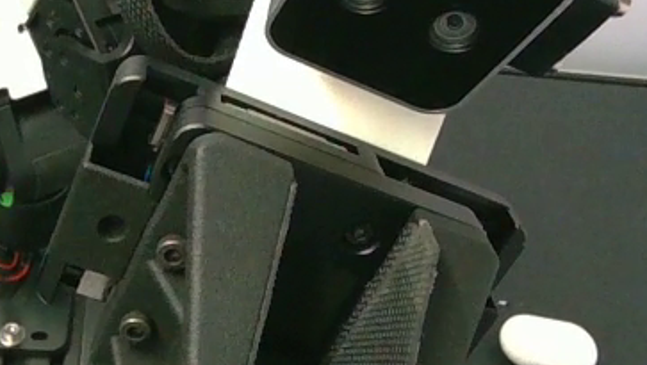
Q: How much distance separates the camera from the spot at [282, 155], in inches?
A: around 5.8 inches
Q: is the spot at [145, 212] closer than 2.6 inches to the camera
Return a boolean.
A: false
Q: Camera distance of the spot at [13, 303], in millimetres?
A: around 486 millimetres
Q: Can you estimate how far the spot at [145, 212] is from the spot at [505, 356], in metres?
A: around 0.459 metres
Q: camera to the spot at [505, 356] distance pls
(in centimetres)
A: around 57.3 centimetres
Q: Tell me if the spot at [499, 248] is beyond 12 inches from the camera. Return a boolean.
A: false
